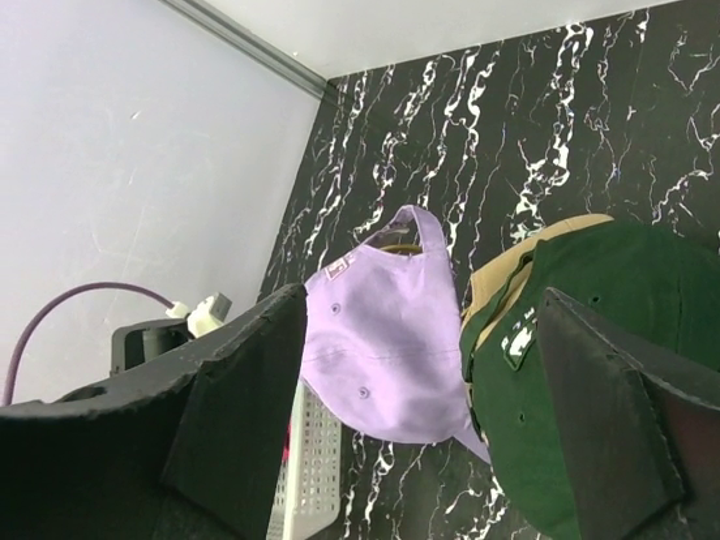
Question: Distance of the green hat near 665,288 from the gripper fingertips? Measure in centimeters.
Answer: 14.8

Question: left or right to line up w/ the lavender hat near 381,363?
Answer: left

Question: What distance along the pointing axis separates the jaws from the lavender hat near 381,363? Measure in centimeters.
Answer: 7.9

